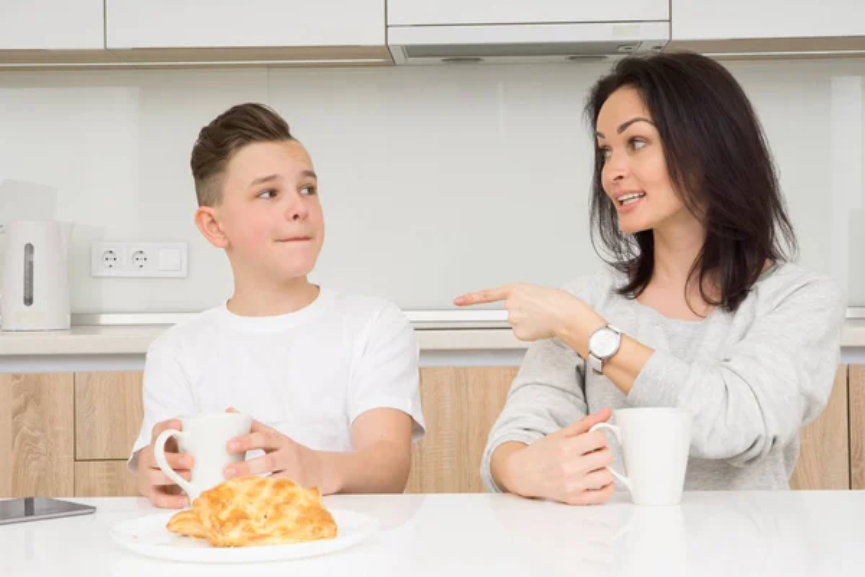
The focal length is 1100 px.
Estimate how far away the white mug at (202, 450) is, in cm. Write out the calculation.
Edge pixels: (165, 475), (250, 418)
Physical size: about 9.6 cm
Size in the image = sqrt((250 - 165)^2 + (475 - 418)^2) = 102 px
Depth = focal length * physical size / size in the image = 1100 * 9.6 / 102 = 103.5 cm
